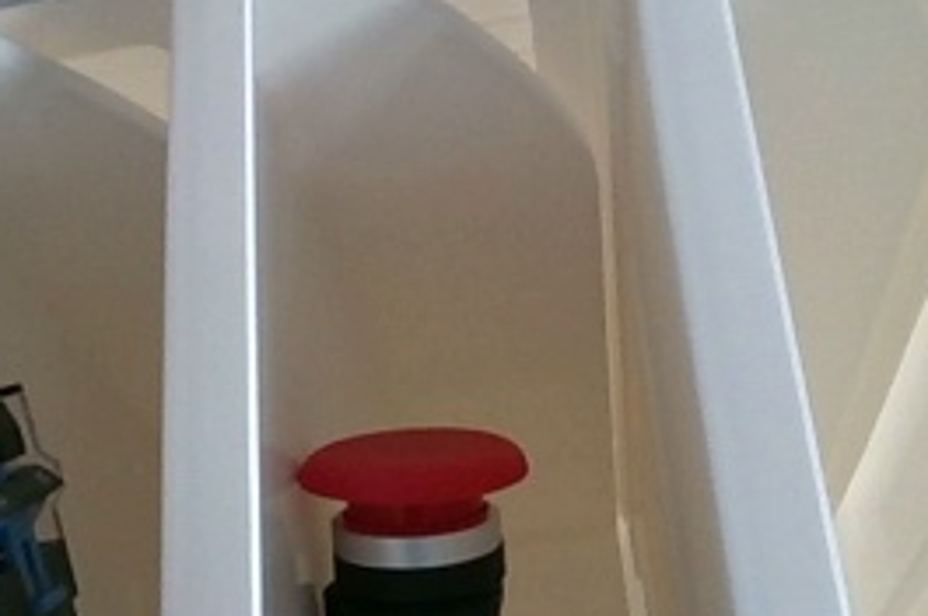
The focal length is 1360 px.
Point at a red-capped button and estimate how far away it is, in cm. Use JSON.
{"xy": [414, 481], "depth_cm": 21.4}
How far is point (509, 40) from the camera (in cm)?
22.7
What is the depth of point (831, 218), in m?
0.268
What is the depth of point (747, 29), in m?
0.218
